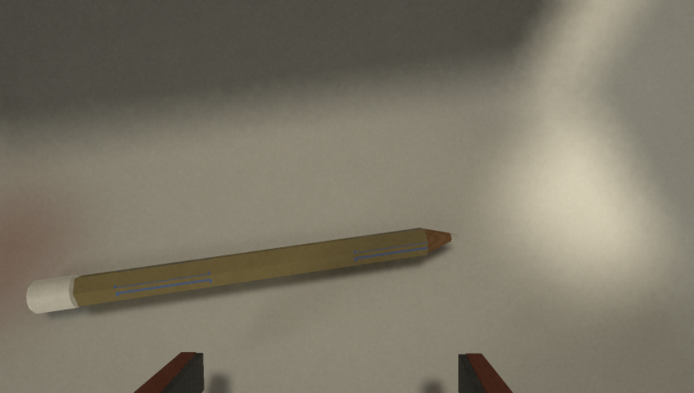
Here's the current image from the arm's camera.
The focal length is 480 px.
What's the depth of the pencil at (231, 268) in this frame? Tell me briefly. Roughly 0.148 meters.
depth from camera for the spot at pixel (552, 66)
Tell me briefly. Roughly 0.206 meters from the viewpoint.
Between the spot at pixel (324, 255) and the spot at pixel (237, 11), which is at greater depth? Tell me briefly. The spot at pixel (237, 11), by depth.
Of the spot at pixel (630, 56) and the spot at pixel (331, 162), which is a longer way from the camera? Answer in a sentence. The spot at pixel (630, 56) is the more distant one.
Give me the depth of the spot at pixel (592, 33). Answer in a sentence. I'd say 0.216 meters.
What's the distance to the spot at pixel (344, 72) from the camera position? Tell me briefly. 0.200 meters or so.
